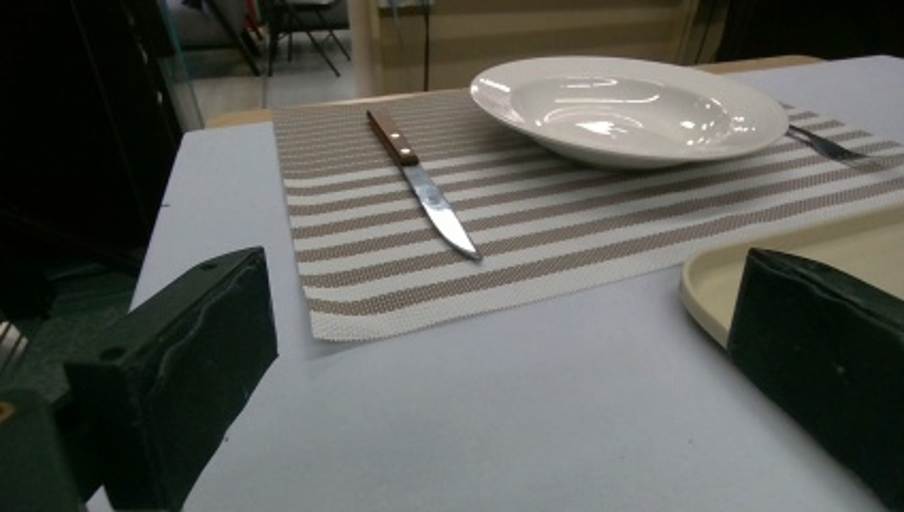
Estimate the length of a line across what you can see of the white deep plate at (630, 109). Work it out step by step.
True span ~ 19.6 cm
Opposite edges: (477, 103), (788, 124)
Apparent span = sqrt((788 - 477)**2 + (124 - 103)**2) = 312 px
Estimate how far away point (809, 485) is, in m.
0.139
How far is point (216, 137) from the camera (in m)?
0.353
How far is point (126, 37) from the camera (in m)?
1.046
